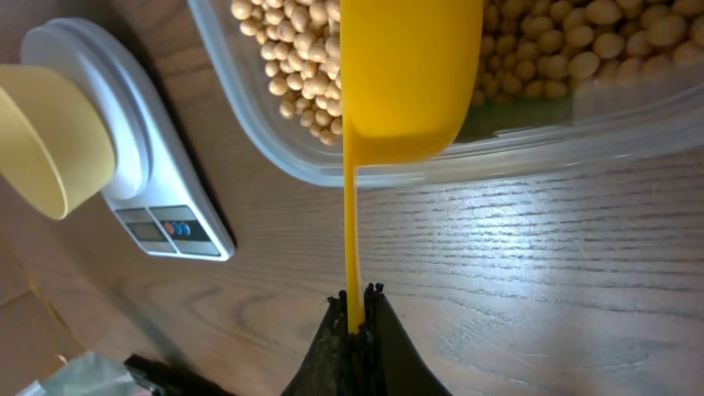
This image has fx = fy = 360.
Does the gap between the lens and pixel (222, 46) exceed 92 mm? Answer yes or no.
yes

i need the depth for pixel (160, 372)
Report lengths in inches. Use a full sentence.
Pixel (160, 372) sits 24.1 in from the camera.

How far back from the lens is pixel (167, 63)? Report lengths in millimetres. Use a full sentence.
The camera sees pixel (167, 63) at a depth of 257 mm.

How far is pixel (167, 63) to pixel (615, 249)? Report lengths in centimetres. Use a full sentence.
The 3D distance between pixel (167, 63) and pixel (615, 249) comes to 29.6 cm.

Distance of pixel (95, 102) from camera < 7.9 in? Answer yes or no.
no

